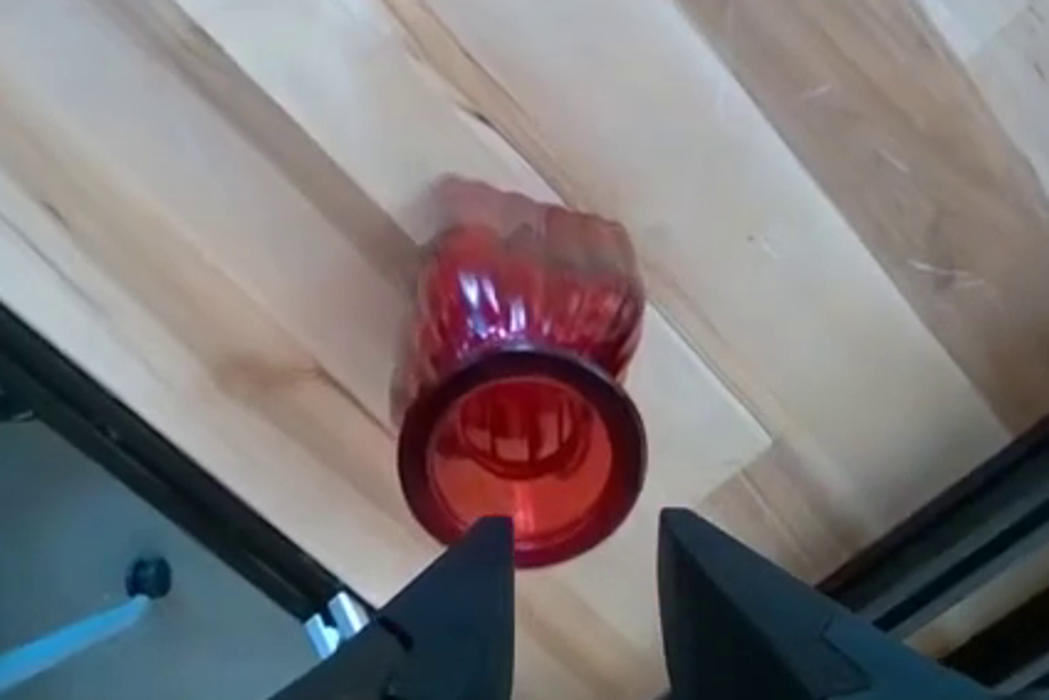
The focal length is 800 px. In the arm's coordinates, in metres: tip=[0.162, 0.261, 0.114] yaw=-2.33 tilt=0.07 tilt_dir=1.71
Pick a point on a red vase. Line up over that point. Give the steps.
Red vase: pixel (520, 446)
Going straight down, the gripper lands at: (583, 485)
Offset right in the picture ≈ -0.011 m
Offset up in the picture ≈ 0.004 m
Picture right, in the arm's axes = (cos(yaw), sin(yaw)) = (cos(-2.33), sin(-2.33)) = (-0.688, -0.725)
Picture up, in the arm's axes = (-sin(yaw), cos(yaw)) = (0.725, -0.688)
Move = offset right × picture right + offset up × picture up = -0.011 × (-0.688, -0.725) + 0.004 × (0.725, -0.688) = (0.010, 0.005) m
Target = tip + move = (0.162, 0.261) + (0.010, 0.005) = (0.172, 0.266) m
Length of the move = √(0.010² + 0.005²) = 0.011 m
Lined up before moving (within 0.02 m)? 0.011 < 0.02, so yes
